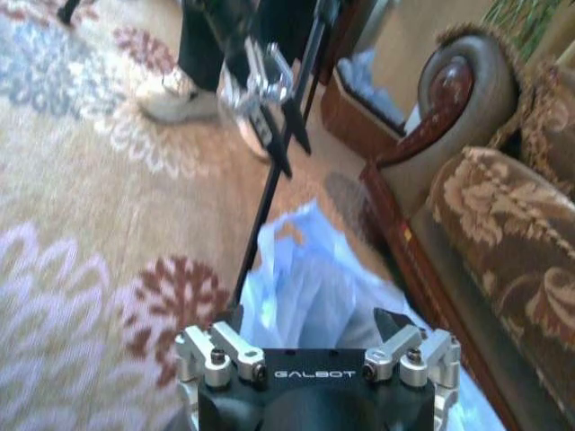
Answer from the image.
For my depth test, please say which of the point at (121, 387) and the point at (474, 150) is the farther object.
Probably the point at (474, 150).
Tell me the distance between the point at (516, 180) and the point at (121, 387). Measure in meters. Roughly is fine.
0.85 m
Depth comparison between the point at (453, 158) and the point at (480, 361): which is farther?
The farther one is the point at (453, 158).
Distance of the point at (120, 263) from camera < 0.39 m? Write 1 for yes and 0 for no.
0
